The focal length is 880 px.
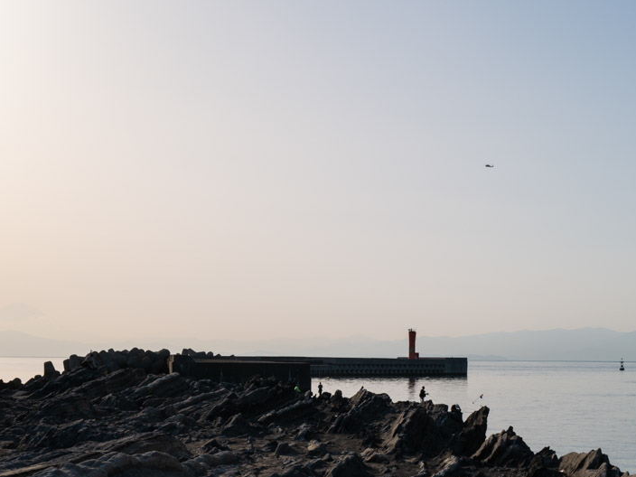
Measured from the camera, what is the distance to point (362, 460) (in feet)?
67.5

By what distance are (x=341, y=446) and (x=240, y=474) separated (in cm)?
599

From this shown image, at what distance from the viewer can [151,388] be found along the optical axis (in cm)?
3574

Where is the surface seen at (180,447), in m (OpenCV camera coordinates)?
(-3.02, 4.69, 19.18)

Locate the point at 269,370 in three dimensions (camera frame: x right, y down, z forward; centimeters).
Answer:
(-357, 1029, 6611)

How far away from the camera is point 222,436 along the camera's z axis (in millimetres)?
24797

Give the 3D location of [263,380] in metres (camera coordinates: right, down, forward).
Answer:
(-2.30, 6.29, 37.62)

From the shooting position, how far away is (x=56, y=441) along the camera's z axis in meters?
22.7

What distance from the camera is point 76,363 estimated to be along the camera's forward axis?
52887mm

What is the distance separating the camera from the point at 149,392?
35.2m

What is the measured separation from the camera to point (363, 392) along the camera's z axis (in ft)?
101

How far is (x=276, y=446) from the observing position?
74.4ft

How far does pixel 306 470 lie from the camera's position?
60.3 feet
